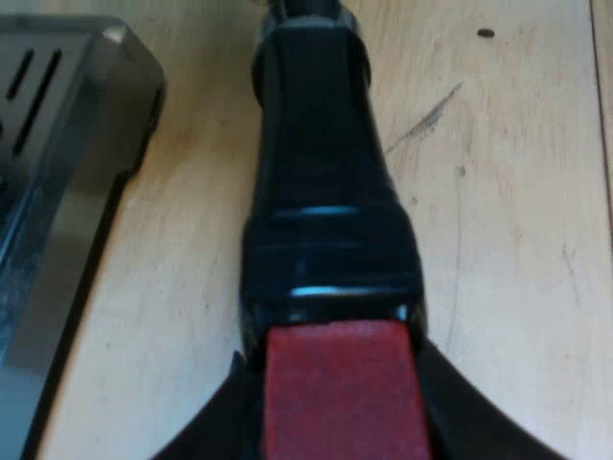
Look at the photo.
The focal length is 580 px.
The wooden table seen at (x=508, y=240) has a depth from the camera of 287 millimetres.
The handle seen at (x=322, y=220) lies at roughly 90 millimetres from the camera.
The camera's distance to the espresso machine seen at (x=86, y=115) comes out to 286 millimetres.
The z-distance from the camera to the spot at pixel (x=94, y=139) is 286 millimetres.
